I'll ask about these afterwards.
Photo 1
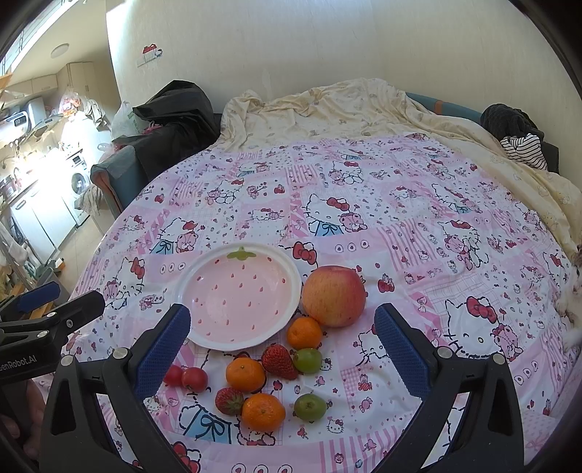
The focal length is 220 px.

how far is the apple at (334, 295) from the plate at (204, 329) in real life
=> Between the plate at (204, 329) and the apple at (334, 295), the distance is 0.186 meters.
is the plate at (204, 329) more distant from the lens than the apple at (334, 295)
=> Yes.
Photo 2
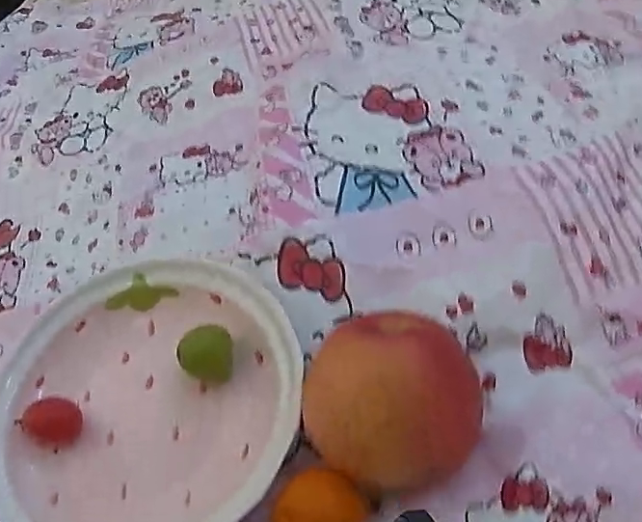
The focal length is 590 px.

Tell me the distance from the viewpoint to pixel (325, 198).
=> The z-distance from the camera to pixel (325, 198) is 0.371 meters.
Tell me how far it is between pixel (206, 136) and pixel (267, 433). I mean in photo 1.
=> Measured point to point, pixel (206, 136) and pixel (267, 433) are 1.308 meters apart.
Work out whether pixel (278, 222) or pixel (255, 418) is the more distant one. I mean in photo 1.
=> Between pixel (255, 418) and pixel (278, 222), the one that lies farther from the camera is pixel (278, 222).
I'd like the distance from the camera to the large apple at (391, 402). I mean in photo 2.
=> The range from the camera to the large apple at (391, 402) is 0.229 meters.
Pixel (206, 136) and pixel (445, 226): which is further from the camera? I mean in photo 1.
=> Between pixel (206, 136) and pixel (445, 226), the object deeper in the scene is pixel (206, 136).
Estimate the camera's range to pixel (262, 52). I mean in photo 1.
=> From where the picture was taken, pixel (262, 52) is about 1.137 meters away.
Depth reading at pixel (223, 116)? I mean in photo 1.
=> Pixel (223, 116) appears at a camera distance of 1.226 meters.
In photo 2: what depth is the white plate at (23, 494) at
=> The photo places the white plate at (23, 494) at a depth of 0.285 meters.
